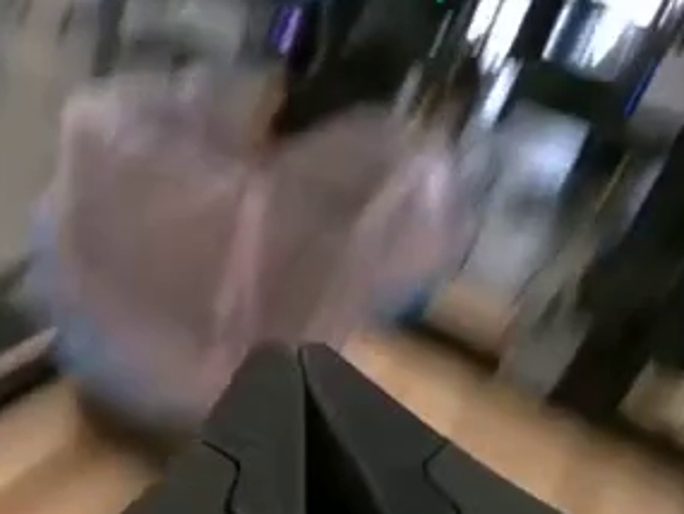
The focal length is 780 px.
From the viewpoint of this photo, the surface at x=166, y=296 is 420mm away.
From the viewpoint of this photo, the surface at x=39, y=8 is 3659mm away.
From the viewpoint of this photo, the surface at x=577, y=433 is 733mm away.
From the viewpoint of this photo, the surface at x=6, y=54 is 3544mm away.
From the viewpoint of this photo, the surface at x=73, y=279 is 434mm away.
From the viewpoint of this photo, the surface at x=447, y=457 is 73mm away.
